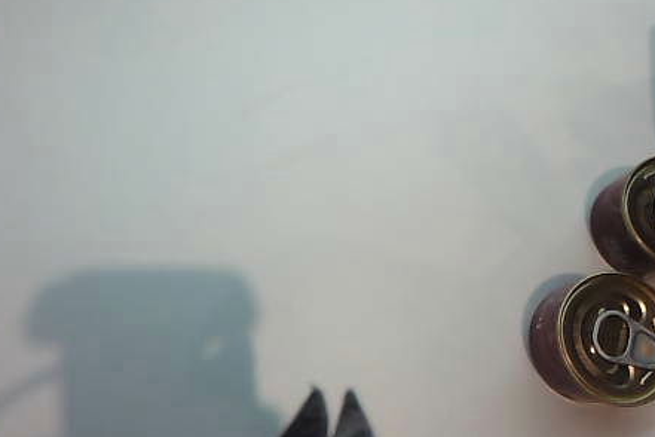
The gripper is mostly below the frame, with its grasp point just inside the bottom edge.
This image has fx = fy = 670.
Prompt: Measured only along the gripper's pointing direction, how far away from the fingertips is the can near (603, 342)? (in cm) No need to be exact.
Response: around 14 centimetres

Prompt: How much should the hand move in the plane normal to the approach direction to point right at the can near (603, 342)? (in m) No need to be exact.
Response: right: 0.09 metres / down: 0.13 metres

